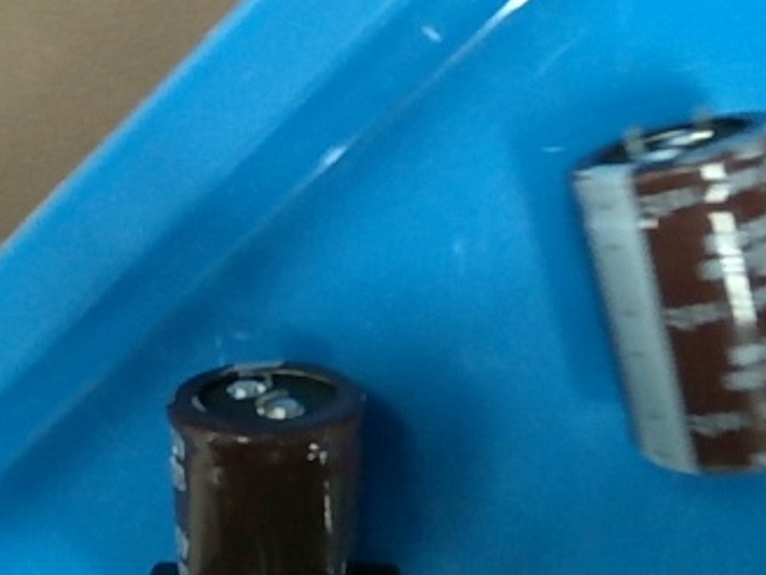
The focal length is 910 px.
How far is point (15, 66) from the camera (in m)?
0.148
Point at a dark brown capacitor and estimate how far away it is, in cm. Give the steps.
Position in the image: (267, 431)
Edges: (180, 571), (344, 571)
Span in the image = 344 - 180 = 164 px
Physical span ~ 2.5 cm
Depth = focal length * physical span / span in the image = 910 * 2.5 / 164 = 13.9 cm
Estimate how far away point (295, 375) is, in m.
0.150
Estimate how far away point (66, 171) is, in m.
0.152
